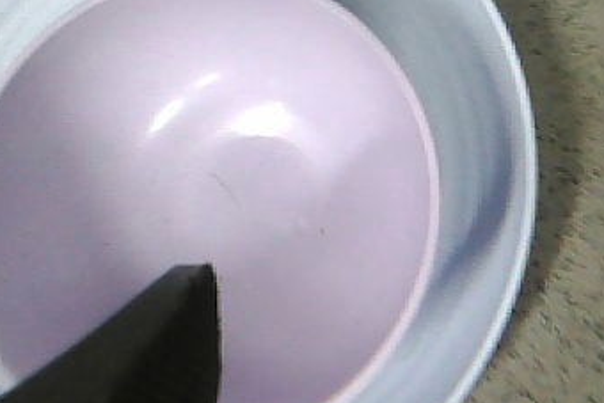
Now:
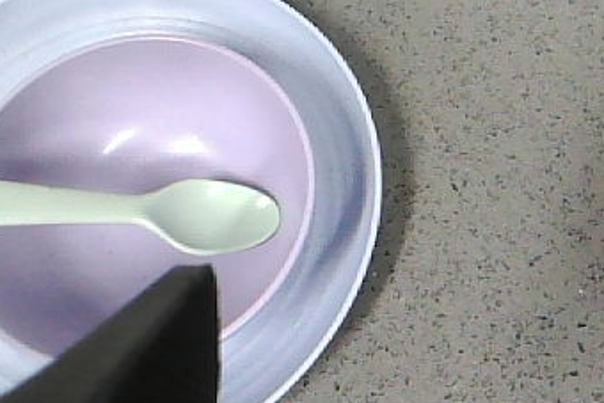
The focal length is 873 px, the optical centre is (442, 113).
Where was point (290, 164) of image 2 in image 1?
[410, 148]
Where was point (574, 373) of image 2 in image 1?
out of view
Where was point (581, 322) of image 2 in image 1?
out of view
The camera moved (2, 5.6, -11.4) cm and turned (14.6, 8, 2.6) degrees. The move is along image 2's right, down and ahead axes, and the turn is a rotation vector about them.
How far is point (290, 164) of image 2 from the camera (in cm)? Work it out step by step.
In image 1: (410, 148)
Lens distortion: small
Without the rotation = (410, 148) rotated by (-14.6, -8, -2.6) degrees = (289, 385)
Shift in y = 385 − 164 = 221 px
Pixels from centre = 385 − 113 = 272 px
Depth = (focal length × move down − pixels from centre × move ahead) / shift = (873 × 5.6 − 272 × (-11.4)) / 221 = (4888.8 − (-3100.8)) / 221 = 7989.6 / 221 = 36.2 cm
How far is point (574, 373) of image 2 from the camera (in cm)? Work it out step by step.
In image 1: out of view, so can't triangulate
Estimated depth ≈ 34.9 cm
